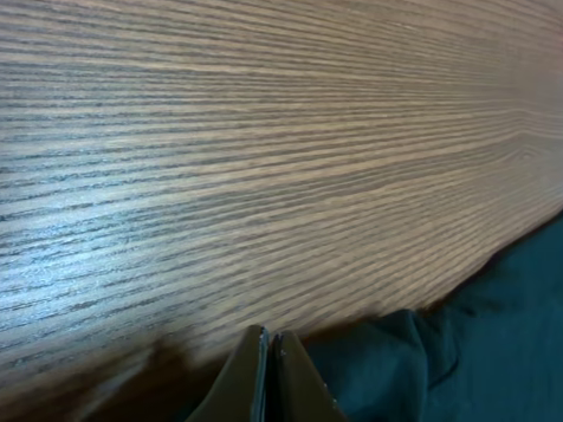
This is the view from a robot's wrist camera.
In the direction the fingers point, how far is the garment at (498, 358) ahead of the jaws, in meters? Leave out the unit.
0.107

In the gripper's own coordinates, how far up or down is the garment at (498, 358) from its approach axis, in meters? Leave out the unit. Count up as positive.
-0.121

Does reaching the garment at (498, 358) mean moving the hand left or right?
right

